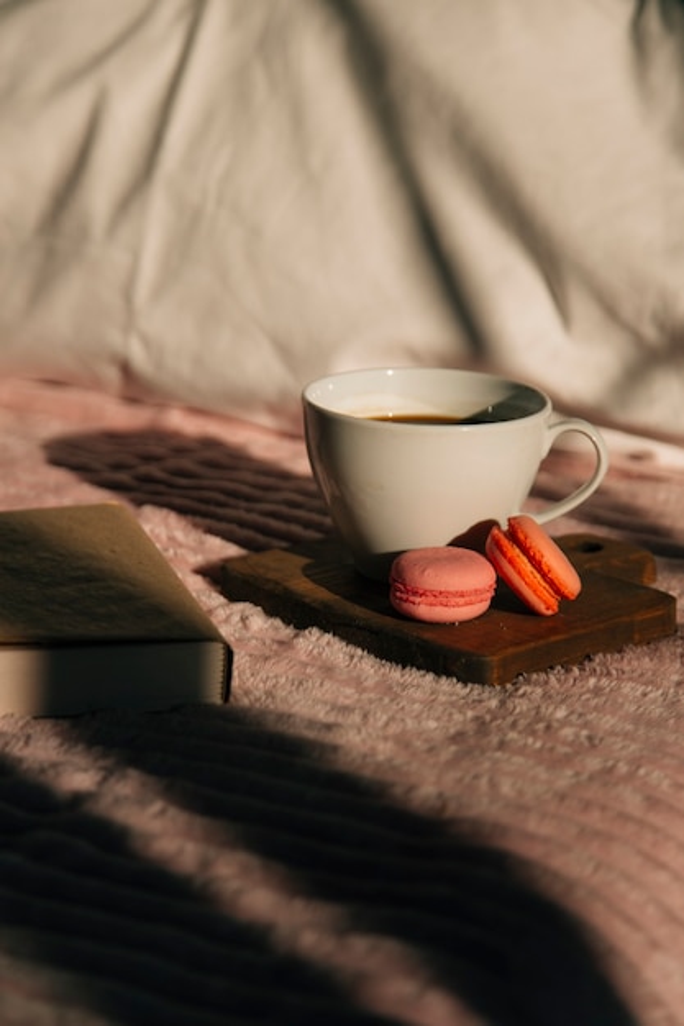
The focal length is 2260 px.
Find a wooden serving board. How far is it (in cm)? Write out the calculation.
Pixel: (476, 640)
Edge pixels: (223, 590), (673, 620)
Span in the image = sqrt((673 - 223)**2 + (620 - 590)**2) = 451 px
Real span ~ 18.9 cm
Distance = focal length * real span / span in the image = 2260 * 18.9 / 451 = 94.7 cm
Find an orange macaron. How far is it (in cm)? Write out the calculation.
Pixel: (532, 564)
Edge pixels: (497, 525), (561, 599)
Span in the image = sqrt((561 - 497)**2 + (599 - 525)**2) = 98 px
Real span ~ 4.0 cm
Distance = focal length * real span / span in the image = 2260 * 4.0 / 98 = 92.2 cm
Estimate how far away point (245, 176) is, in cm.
129.7
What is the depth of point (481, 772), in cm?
82.9
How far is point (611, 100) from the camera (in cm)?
124.3
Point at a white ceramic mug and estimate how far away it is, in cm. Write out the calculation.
Pixel: (430, 456)
Edge pixels: (312, 463), (604, 443)
Span in the image = sqrt((604 - 312)**2 + (463 - 443)**2) = 293 px
Real span ~ 12.6 cm
Distance = focal length * real span / span in the image = 2260 * 12.6 / 293 = 97.2 cm
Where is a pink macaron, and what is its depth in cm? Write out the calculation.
Pixel: (442, 584)
Edge pixels: (391, 584), (494, 584)
Span in the image = 494 - 391 = 103 px
Real span ~ 4.2 cm
Distance = focal length * real span / span in the image = 2260 * 4.2 / 103 = 92.2 cm
